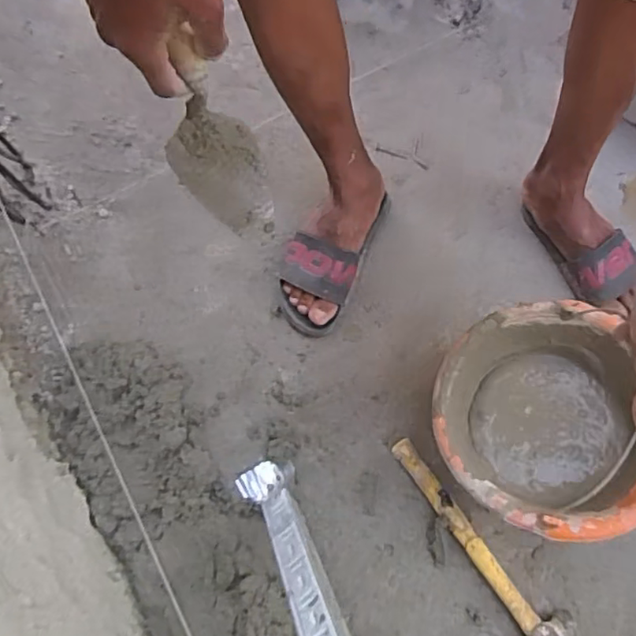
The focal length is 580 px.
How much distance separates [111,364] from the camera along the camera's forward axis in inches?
32.54

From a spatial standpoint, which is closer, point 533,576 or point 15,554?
point 15,554

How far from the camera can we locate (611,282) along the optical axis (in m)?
0.759

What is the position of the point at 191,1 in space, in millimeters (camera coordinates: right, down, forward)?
(-88, -232, 434)

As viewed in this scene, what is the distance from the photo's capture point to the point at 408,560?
71.0 cm

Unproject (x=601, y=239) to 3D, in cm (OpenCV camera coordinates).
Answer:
(40.6, -11.2, 76.2)

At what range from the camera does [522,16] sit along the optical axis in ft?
3.538

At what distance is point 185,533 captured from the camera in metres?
0.728

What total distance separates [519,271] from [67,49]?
954 mm

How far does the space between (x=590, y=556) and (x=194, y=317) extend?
0.628m

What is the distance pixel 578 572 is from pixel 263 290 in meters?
0.568

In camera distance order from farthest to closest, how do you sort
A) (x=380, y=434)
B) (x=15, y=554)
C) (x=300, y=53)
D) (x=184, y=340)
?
(x=184, y=340) → (x=380, y=434) → (x=300, y=53) → (x=15, y=554)

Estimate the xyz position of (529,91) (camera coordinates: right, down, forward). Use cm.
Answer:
(37.9, -40.6, 96.3)

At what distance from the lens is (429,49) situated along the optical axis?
109.1 cm

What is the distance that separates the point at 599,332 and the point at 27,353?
0.763 meters

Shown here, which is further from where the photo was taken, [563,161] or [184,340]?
[184,340]

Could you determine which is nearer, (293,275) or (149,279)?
(293,275)

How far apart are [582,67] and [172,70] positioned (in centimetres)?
43.2

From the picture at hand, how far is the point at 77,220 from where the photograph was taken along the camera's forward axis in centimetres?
100.7

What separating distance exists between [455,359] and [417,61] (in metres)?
0.704

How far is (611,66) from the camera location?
0.570 m

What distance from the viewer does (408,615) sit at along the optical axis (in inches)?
26.91

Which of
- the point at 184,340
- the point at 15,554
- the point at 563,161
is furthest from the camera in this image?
the point at 184,340
